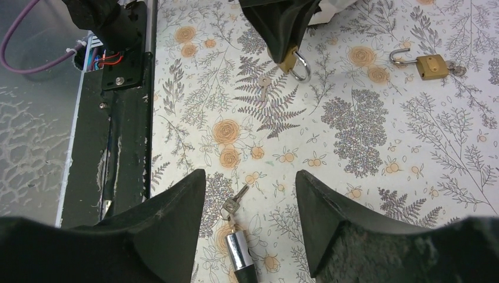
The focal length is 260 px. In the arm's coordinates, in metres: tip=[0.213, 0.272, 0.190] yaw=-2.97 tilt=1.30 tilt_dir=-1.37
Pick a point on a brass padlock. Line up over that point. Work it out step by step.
Brass padlock: at (430, 64)
Going straight down, the gripper lands at: (271, 219)
Gap right in the image ≈ 0.234 m
Gap up in the image ≈ 0.203 m
Image right, in the arm's axes = (cos(yaw), sin(yaw)) = (cos(-2.97), sin(-2.97)) = (-0.985, -0.171)
Image up, in the arm's axes = (-sin(yaw), cos(yaw)) = (0.171, -0.985)
Move = gap right × image right + gap up × image up = 0.234 × (-0.985, -0.171) + 0.203 × (0.171, -0.985) = (-0.196, -0.240) m
Target = tip + move = (0.213, 0.272) + (-0.196, -0.240) = (0.017, 0.032) m
Distance to move = √((-0.196)² + (-0.240)²) = 0.310 m
Lined up already (within 0.02 m)? 0.310 ≥ 0.02, so no
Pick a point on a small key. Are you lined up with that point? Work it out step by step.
Small key: at (264, 82)
Going straight down, the gripper lands at: (271, 219)
Gap right in the image ≈ -0.002 m
Gap up in the image ≈ 0.204 m
Image right, in the arm's axes = (cos(yaw), sin(yaw)) = (cos(-2.97), sin(-2.97)) = (-0.985, -0.171)
Image up, in the arm's axes = (-sin(yaw), cos(yaw)) = (0.171, -0.985)
Move = gap right × image right + gap up × image up = -0.002 × (-0.985, -0.171) + 0.204 × (0.171, -0.985) = (0.037, -0.201) m
Target = tip + move = (0.213, 0.272) + (0.037, -0.201) = (0.250, 0.071) m
Distance to move = √(0.037² + (-0.201)²) = 0.204 m
Lined up (within 0.02 m)? 0.204 ≥ 0.02, so no
